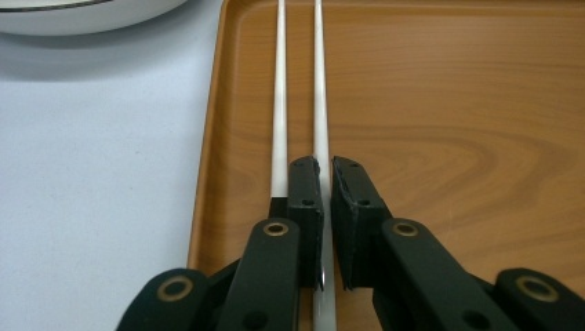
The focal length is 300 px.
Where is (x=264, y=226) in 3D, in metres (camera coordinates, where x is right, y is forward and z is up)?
(-0.006, 0.068, -0.014)

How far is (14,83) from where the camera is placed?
14.4 cm

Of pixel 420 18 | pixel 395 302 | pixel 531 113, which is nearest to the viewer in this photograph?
pixel 395 302

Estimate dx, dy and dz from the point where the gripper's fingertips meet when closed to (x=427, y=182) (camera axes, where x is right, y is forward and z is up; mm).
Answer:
(45, 9, 0)

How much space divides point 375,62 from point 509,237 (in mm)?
103

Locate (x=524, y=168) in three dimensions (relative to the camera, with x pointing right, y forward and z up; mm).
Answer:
(100, 128, -1)

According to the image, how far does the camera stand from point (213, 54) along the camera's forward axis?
161mm

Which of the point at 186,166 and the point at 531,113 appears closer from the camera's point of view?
the point at 186,166

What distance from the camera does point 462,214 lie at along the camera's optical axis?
0.379 ft

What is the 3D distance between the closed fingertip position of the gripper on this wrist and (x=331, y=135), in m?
0.029

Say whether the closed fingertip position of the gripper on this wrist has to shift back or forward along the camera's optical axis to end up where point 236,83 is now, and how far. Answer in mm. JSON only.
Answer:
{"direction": "forward", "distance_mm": 33}

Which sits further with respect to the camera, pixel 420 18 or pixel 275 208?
pixel 420 18

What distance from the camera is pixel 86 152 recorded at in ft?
0.411

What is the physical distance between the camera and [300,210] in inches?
2.88

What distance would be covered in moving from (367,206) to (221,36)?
11.9 centimetres

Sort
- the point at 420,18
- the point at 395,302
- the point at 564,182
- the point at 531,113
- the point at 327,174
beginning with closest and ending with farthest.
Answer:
the point at 395,302, the point at 327,174, the point at 564,182, the point at 531,113, the point at 420,18

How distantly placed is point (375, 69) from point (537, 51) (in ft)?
0.331

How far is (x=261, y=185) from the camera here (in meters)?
0.118

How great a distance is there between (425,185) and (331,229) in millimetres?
54

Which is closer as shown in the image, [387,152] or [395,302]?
[395,302]

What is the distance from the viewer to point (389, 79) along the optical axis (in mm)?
154

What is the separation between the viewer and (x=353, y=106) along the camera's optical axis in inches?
5.62

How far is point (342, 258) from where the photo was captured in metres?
0.080

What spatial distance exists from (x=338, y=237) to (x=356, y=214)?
0.014m

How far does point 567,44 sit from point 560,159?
0.093 m

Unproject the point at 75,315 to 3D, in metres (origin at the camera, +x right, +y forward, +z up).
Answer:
(-0.069, 0.094, -0.047)

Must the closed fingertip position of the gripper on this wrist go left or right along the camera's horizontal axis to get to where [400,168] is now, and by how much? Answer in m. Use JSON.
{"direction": "right", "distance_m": 0.036}
